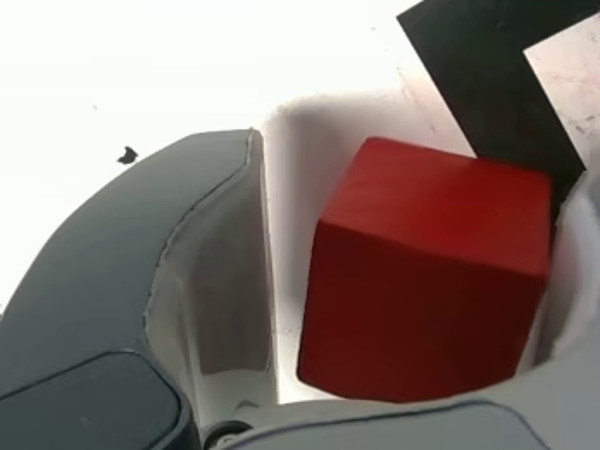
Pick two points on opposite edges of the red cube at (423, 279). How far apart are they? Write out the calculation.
Physical size ≈ 3.9 cm
Endpoints: (311, 256), (539, 304)
Size in pixels = √((539 - 311)² + (304 - 256)²) = 233 px
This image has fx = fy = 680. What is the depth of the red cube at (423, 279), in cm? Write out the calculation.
Distance = focal length · physical size / size in pixels = 680 · 3.9 / 233 = 11.4 cm
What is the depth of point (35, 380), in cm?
7.4
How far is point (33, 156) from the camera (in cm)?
19.4
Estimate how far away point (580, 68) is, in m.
0.13
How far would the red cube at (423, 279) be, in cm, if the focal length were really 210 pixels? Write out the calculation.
Distance = focal length · physical size / size in pixels = 210 · 3.9 / 233 = 3.5 cm
